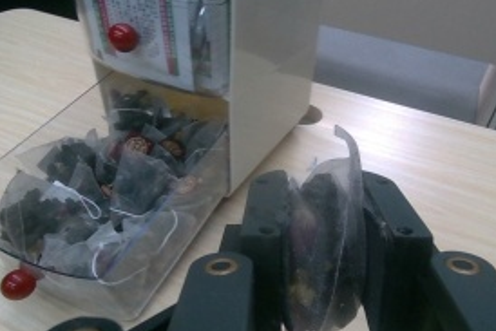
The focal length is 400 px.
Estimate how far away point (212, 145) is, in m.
0.262
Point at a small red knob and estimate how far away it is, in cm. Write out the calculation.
Position in the image: (19, 281)
Endpoints: (18, 270), (18, 299)
Size in the image = 299 - 270 = 29 px
True size: about 1.6 cm
Depth = focal length * true size / size in the image = 400 * 1.6 / 29 = 22.1 cm
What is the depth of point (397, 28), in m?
1.486
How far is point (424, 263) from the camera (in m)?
0.075
